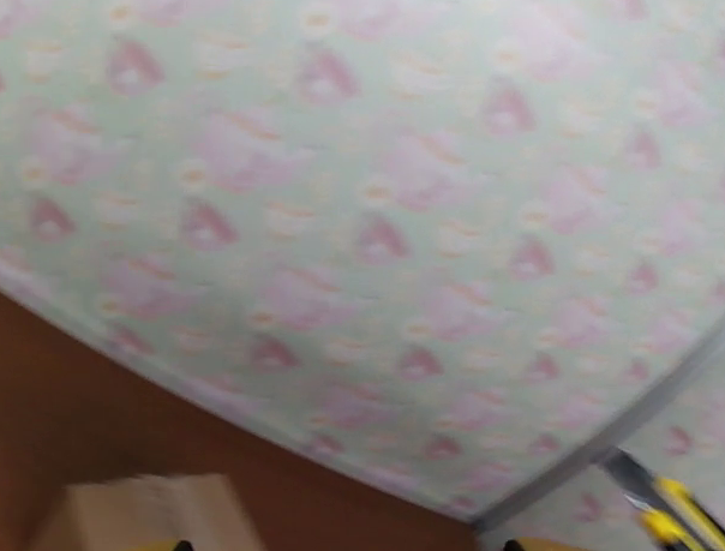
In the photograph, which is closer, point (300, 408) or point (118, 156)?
point (118, 156)

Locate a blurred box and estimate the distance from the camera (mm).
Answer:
(180,520), 284 mm

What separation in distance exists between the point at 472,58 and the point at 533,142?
0.118 meters

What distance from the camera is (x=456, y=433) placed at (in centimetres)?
74.9

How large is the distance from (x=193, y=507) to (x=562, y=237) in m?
0.499

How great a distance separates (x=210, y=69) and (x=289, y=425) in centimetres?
48.5

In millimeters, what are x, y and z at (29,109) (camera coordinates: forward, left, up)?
(418, 345, 180)

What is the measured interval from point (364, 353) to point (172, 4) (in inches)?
18.39

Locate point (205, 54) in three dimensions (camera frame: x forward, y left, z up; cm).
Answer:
(42.9, 14.6, 21.1)

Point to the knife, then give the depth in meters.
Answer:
(678,515), 0.189 meters

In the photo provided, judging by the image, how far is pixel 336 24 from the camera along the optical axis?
17.01 inches

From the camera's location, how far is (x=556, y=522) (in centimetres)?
78.2

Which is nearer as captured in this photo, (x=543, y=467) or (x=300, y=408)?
(x=300, y=408)

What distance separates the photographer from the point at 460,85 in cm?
47.7

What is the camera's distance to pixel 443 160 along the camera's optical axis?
51.9cm

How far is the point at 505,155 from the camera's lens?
20.56 inches

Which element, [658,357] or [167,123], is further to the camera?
[658,357]

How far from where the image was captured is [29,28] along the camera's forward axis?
14.63 inches

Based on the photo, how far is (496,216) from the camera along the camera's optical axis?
1.841 ft
